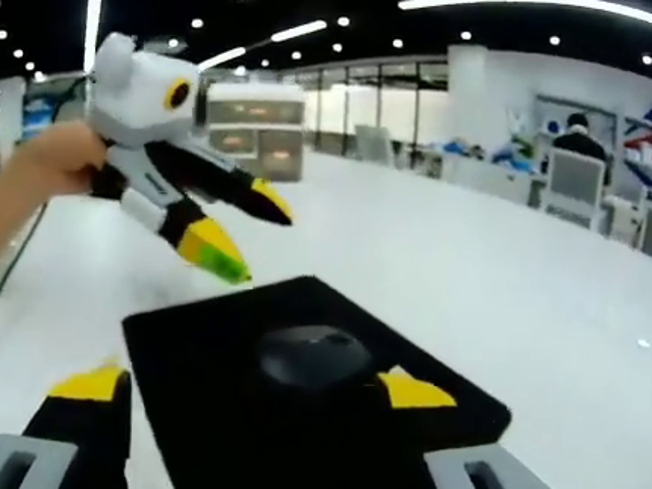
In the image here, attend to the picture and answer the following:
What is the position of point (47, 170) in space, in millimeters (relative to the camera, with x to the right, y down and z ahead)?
(-225, -61, 185)

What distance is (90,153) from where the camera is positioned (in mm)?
182

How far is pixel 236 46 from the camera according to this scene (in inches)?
192.26

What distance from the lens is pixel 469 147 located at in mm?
2857

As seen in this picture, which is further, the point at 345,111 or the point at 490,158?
the point at 345,111

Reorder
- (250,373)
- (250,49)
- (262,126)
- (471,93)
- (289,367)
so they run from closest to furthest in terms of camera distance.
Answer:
(289,367) → (250,373) → (262,126) → (471,93) → (250,49)

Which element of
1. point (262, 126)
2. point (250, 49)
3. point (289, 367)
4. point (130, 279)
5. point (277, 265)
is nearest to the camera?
point (289, 367)

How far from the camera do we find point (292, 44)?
17.168ft

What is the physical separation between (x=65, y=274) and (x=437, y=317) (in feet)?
1.321

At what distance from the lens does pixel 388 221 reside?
562 millimetres

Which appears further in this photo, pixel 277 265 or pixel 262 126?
pixel 262 126

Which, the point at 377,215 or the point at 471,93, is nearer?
the point at 377,215

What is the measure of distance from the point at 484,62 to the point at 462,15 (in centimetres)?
82.4

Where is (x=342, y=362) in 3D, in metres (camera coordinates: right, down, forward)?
(0.013, 0.073, 0.192)

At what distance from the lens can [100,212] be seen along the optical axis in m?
0.475

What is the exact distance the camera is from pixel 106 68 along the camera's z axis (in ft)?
0.504

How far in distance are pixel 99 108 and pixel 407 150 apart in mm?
5707

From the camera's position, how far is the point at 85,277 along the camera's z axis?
277 mm

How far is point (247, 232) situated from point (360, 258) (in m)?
0.169

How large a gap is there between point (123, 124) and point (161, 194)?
0.059m

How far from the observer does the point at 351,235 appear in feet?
1.571

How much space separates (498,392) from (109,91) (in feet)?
1.171

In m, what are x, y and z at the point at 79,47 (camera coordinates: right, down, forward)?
(-4.131, -3.518, 3.569)
